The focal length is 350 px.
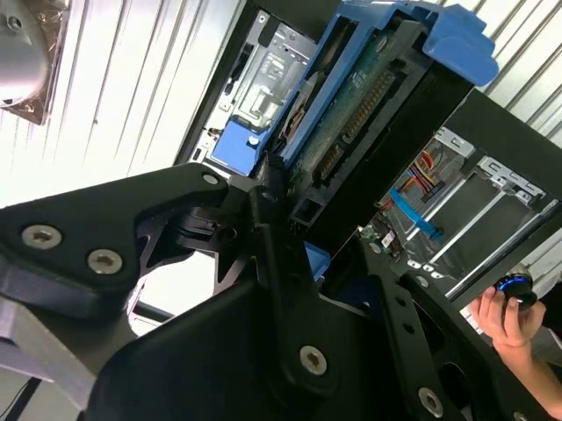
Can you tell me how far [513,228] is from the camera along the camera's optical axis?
14.20 inches

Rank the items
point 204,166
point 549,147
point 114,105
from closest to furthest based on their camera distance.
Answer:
point 204,166
point 549,147
point 114,105

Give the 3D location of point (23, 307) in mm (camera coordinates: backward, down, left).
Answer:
(-61, 17, 45)

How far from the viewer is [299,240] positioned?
9.6 cm

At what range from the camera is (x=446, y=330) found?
0.102 metres

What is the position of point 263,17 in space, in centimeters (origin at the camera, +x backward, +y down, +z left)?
(-25.7, -14.2, 1.1)

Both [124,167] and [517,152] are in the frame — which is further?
[124,167]

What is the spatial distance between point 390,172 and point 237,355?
7.0 cm

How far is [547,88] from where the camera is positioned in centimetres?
44.1

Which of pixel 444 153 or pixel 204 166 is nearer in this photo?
pixel 204 166

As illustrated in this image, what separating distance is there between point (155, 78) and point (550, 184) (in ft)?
1.485

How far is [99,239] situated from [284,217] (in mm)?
56

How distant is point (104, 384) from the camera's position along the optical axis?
0.052 metres

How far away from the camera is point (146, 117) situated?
1.555 ft

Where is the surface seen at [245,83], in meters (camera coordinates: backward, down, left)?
(-0.286, -0.103, 0.028)

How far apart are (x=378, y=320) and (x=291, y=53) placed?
0.790ft

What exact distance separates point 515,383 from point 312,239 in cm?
6.8

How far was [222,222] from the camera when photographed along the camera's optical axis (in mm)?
111

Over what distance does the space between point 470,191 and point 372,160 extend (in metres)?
0.430

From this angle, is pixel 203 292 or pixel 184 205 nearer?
pixel 184 205

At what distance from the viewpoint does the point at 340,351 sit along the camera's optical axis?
77 millimetres

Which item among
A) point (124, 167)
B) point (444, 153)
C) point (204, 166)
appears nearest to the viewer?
point (204, 166)

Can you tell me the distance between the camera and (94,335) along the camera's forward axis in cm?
6.2
